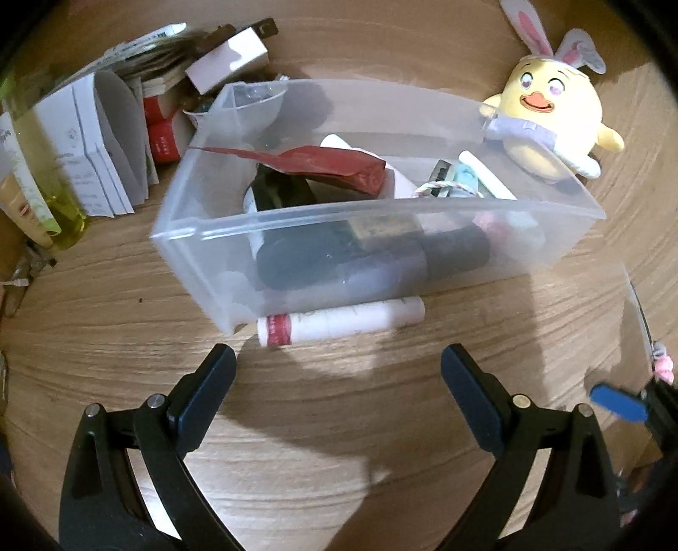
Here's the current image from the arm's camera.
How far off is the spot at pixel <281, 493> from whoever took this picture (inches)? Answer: 3.3 inches
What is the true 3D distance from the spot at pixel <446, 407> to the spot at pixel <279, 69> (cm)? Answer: 34.8 centimetres
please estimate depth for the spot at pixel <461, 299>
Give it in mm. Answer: 149 millimetres
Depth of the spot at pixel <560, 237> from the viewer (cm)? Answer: 12.4 centimetres
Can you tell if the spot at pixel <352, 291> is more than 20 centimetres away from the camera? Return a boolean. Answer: false
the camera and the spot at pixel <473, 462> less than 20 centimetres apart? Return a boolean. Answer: true
